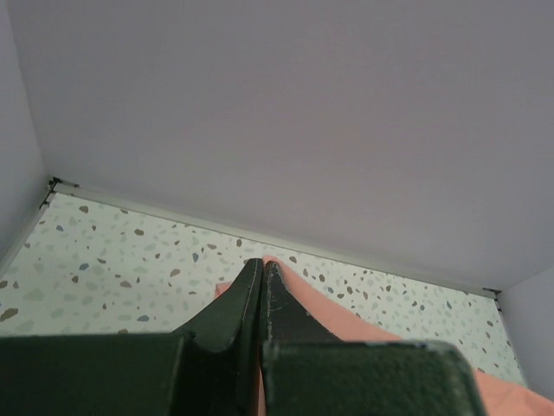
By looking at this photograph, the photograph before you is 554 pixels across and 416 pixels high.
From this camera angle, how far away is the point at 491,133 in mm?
539

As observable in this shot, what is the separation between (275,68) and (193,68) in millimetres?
118

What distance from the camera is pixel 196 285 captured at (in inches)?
25.71

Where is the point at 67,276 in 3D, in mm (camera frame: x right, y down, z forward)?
(-376, 114, 583)

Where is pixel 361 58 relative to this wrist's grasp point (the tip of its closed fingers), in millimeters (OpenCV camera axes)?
(115, -231, 306)

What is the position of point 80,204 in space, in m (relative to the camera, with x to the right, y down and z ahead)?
(-0.404, -0.012, 0.670)

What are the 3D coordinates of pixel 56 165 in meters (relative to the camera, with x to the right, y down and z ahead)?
(-0.441, -0.088, 0.652)

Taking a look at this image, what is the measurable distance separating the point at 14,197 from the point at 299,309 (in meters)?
0.684

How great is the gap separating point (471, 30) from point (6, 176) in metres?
0.721

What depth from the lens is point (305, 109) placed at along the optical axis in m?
0.522

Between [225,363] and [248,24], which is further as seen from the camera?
[248,24]

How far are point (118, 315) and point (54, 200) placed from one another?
272 mm

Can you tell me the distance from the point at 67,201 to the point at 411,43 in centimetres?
66.9

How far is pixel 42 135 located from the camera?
0.594 metres

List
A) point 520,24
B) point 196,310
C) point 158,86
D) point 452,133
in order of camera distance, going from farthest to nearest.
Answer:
point 196,310
point 452,133
point 158,86
point 520,24

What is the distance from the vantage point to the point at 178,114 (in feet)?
1.783

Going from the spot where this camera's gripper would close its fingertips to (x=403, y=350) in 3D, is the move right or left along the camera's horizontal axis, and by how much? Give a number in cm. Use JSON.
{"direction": "right", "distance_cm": 2.0}

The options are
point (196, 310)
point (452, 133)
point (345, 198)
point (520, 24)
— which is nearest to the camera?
point (520, 24)

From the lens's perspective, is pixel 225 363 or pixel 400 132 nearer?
pixel 225 363

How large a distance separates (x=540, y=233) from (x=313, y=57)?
2.143 feet

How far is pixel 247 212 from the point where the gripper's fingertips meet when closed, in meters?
0.585

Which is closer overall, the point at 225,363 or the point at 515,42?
the point at 225,363

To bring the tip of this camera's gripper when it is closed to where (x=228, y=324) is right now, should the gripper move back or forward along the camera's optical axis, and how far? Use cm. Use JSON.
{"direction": "back", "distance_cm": 6.9}

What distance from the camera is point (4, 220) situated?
22.41 inches

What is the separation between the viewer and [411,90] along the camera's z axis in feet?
1.600

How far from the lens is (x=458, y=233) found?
0.752m

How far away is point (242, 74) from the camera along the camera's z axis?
1.586 feet
